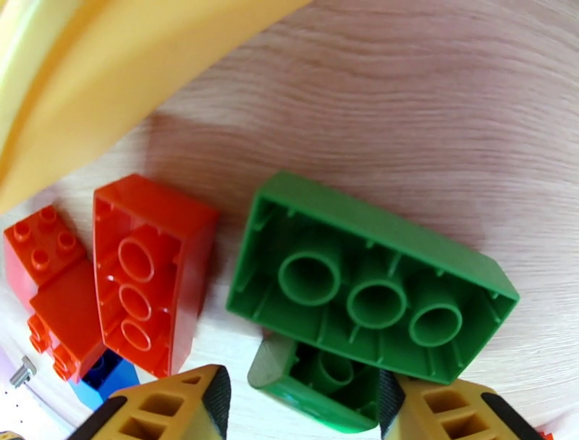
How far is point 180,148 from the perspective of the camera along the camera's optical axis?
8.1 cm

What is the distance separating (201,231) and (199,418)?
48mm

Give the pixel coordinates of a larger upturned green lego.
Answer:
[369, 290]

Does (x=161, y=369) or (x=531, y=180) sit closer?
(x=531, y=180)

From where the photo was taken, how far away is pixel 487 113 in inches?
2.42

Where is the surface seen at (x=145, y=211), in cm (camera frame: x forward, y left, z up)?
(6.7, 3.7, 0.4)

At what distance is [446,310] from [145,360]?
0.319 ft

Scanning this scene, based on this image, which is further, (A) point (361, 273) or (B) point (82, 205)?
(B) point (82, 205)

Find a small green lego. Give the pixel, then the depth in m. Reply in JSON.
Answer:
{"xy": [318, 384], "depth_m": 0.076}

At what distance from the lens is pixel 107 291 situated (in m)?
0.08

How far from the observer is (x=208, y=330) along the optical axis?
0.10 metres

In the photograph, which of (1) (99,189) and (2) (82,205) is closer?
(1) (99,189)

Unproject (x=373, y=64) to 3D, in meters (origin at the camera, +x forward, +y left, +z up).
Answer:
(0.063, -0.018, 0.039)

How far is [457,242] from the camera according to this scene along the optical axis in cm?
7.2

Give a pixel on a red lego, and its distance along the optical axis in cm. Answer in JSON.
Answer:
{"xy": [148, 272], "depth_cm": 7.5}

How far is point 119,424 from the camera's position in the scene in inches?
1.93

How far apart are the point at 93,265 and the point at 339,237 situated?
4.18 inches

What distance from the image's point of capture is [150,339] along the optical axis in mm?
85

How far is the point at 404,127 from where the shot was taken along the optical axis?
6.8 centimetres

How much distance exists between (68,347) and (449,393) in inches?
4.89
